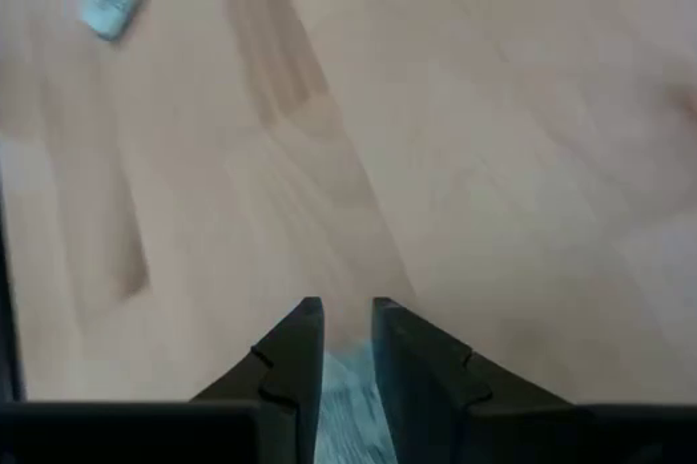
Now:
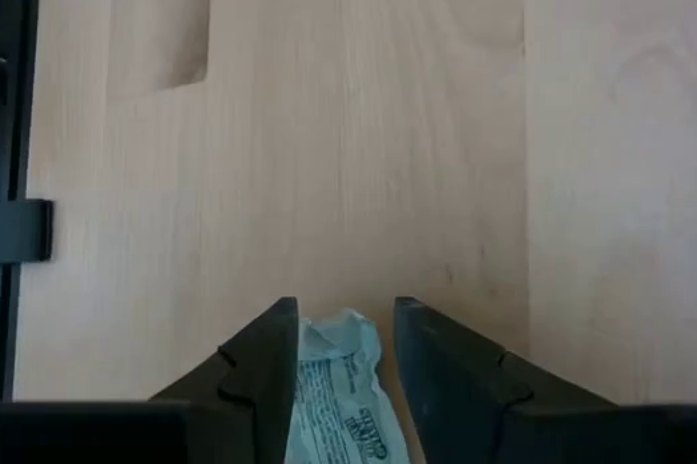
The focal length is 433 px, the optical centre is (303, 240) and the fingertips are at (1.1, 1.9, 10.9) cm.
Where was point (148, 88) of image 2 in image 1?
[109, 305]
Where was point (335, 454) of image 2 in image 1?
out of view
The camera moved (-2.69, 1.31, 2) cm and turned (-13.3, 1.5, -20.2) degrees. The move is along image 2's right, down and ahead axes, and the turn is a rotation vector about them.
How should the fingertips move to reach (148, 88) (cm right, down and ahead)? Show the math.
In image 1: (109, 305)
Lens distortion: small
Without the rotation = (109, 305) rotated by (13.3, -1.5, 20.2) degrees = (100, 131)
Shift in x = 100 - 148 = -48 px
Pixels from centre = 100 - 303 = -203 px
Depth = (focal length * move right - pixels from centre * move ahead) / shift = (433 * (-2.69) - (-203) * 2) / (-48) = (-1164.77 - (-406)) / (-48) = -758.77 / (-48) = 15.8 cm
Right of the camera = (x - centre x) * depth / focal length = (148 - 303) * 15.8 / 433 = -5.7 cm
Down from the camera = (y - centre y) * depth / focal length = (88 - 240) * 15.8 / 433 = -5.5 cm
From the fingertips = (right, down, depth) - fingertips = (-5.7, -5.5, 15.8) - (1.1, 1.9, 10.9) = (-6.8, -7.4, 4.9) cm
Between the fingers? no
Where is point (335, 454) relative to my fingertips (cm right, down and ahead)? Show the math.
In image 1: out of view, so can't triangulate
Depth by eye ≈ 10.5 cm
Right of the camera = (x - centre x) * depth / focal length = (335 - 303) * 10.5 / 433 = 0.8 cm
Down from the camera = (y - centre y) * depth / focal length = (454 - 240) * 10.5 / 433 = 5.2 cm
From the fingertips = (right, down, depth) - fingertips = (0.8, 5.2, 10.5) - (1.1, 1.9, 10.9) = (-0.3, 3.3, -0.4) cm
Between the fingers? no
